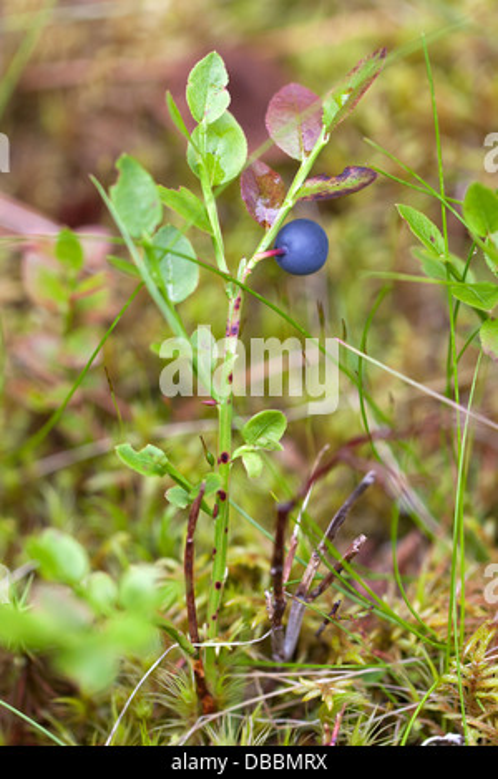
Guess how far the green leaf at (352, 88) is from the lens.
0.154 m
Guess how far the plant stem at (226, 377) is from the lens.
0.153 m
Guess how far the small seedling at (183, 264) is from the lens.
0.158 m
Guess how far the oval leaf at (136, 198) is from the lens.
0.149 m
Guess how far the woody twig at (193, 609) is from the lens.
0.155 m
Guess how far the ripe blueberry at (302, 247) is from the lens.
0.155 m
